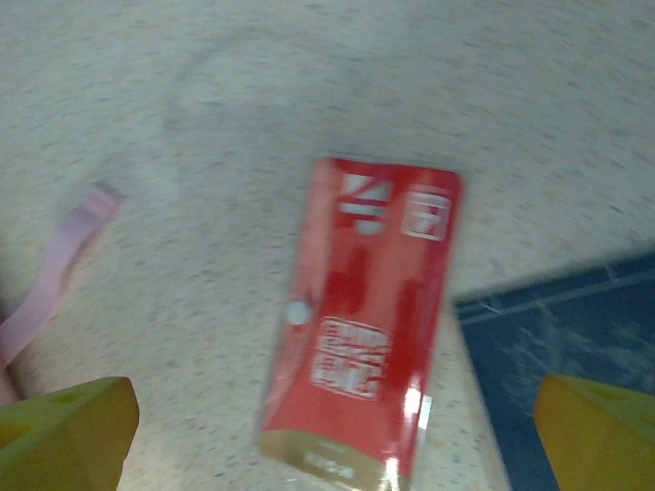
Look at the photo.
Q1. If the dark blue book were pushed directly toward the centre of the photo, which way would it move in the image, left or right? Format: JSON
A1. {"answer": "left"}

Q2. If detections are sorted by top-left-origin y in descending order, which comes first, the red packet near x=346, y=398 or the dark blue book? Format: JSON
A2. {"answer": "the red packet"}

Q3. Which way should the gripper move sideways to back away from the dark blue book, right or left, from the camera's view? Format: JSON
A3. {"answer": "left"}

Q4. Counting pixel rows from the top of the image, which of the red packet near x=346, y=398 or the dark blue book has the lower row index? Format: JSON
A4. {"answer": "the dark blue book"}

